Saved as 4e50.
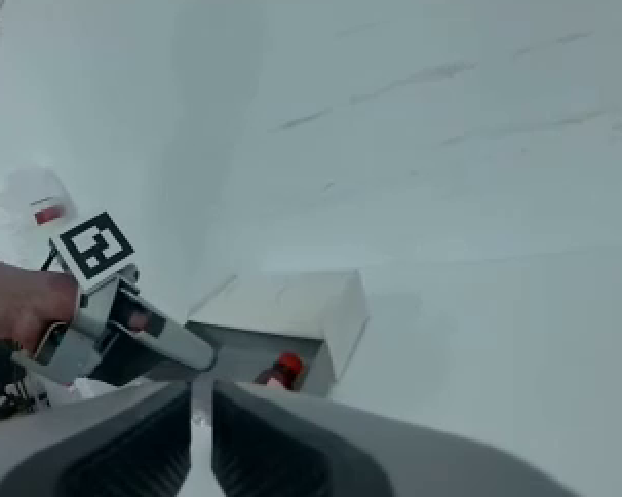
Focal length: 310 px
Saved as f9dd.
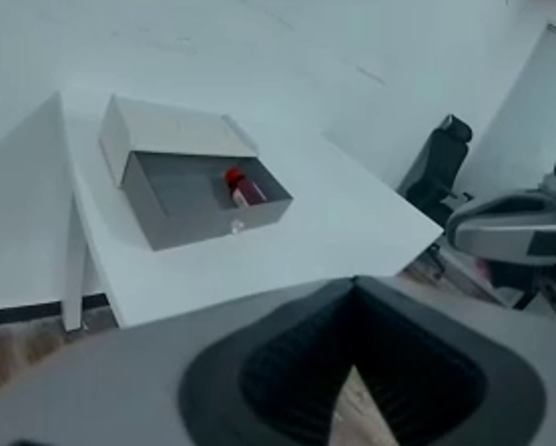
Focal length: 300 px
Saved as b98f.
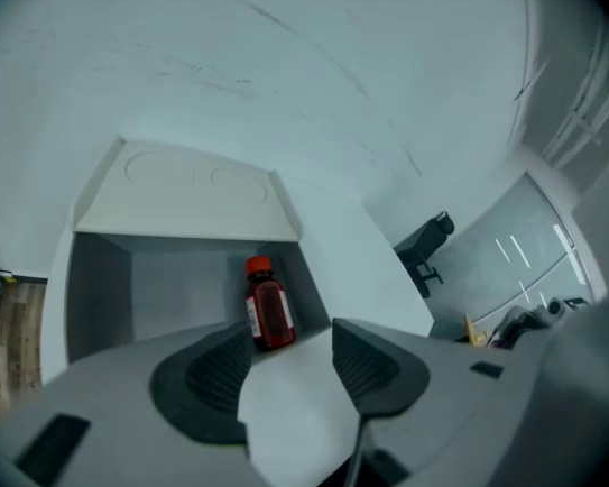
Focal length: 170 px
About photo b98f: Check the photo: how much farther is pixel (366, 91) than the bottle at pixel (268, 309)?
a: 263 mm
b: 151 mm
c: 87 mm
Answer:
b
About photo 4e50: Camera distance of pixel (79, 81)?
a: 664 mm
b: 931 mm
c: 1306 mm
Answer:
a
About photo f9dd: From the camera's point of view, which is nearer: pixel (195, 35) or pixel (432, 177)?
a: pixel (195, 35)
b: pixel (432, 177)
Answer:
a
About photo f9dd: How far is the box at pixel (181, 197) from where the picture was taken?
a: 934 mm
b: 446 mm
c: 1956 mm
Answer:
b
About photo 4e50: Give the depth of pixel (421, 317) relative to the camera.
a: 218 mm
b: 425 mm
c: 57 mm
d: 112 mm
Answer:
b
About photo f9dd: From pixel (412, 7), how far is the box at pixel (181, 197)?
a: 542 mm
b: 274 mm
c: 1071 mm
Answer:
c
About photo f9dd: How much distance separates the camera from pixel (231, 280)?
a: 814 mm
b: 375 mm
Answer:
b
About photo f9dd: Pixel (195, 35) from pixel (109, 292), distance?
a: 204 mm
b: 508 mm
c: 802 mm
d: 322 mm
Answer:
b
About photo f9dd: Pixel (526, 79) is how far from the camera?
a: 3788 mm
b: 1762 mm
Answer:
b
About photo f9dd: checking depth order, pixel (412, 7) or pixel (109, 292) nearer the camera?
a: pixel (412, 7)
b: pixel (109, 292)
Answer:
b
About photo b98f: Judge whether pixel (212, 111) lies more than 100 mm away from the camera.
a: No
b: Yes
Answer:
b
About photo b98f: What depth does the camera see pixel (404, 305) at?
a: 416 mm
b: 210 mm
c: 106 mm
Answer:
a
